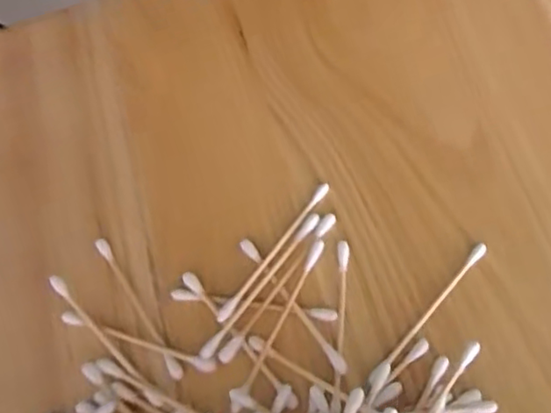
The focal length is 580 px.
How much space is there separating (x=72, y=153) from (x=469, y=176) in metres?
0.191

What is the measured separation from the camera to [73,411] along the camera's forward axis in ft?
0.888

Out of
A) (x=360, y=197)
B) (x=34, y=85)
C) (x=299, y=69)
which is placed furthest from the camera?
(x=34, y=85)

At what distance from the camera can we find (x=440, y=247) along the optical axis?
249mm

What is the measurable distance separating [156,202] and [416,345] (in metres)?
0.133

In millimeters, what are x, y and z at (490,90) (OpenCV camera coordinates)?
(104, -55, 263)

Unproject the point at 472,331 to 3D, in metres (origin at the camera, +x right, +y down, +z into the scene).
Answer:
(0.081, 0.051, 0.237)

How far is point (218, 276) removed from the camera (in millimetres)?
270

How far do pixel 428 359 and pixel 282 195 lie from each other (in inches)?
3.79

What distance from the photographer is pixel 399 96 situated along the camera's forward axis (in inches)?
10.79

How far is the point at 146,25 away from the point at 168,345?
16.4 centimetres

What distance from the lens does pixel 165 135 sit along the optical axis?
11.66 inches

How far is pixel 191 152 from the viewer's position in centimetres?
29.0

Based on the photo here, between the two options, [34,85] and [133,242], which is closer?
[133,242]

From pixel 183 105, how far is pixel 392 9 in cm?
11.7

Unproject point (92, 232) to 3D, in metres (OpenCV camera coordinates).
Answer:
(-0.078, 0.010, 0.291)

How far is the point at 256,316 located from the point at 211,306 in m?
0.020

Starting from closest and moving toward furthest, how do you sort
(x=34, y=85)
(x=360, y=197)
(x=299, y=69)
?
(x=360, y=197)
(x=299, y=69)
(x=34, y=85)

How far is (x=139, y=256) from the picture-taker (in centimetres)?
28.3

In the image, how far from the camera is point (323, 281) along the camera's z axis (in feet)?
0.847

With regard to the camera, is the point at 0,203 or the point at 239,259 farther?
the point at 0,203

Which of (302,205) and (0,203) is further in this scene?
(0,203)

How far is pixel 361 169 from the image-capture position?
26.9 centimetres
